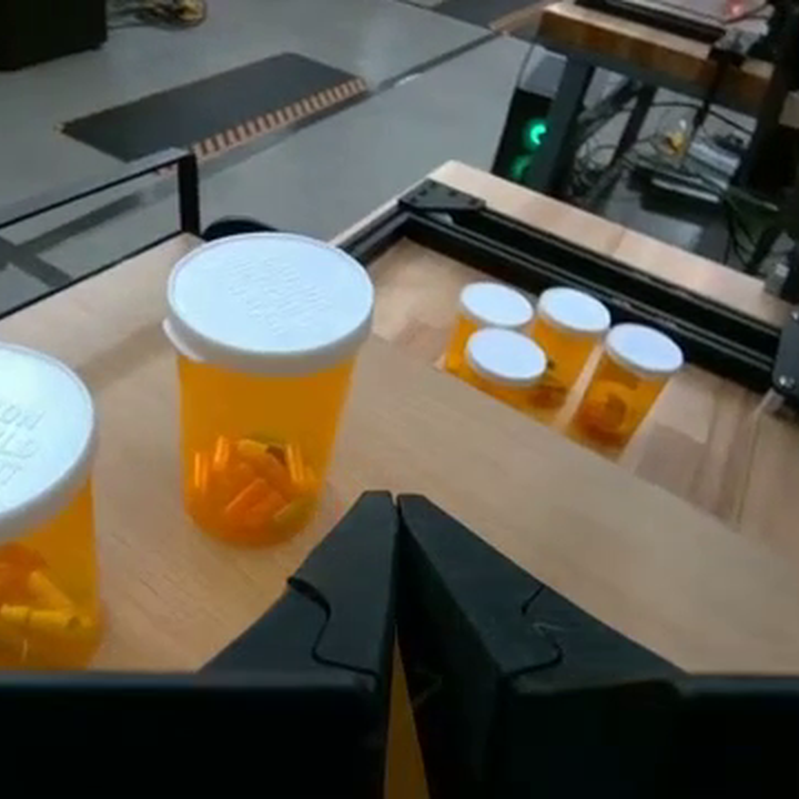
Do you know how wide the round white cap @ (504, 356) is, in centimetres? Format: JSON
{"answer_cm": 3.9}

